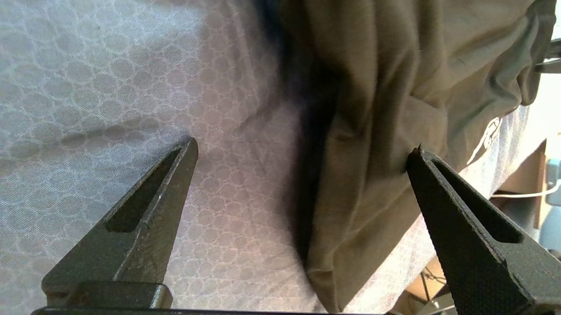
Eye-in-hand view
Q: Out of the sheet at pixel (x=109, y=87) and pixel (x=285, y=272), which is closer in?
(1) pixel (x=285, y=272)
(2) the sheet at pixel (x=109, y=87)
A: 2
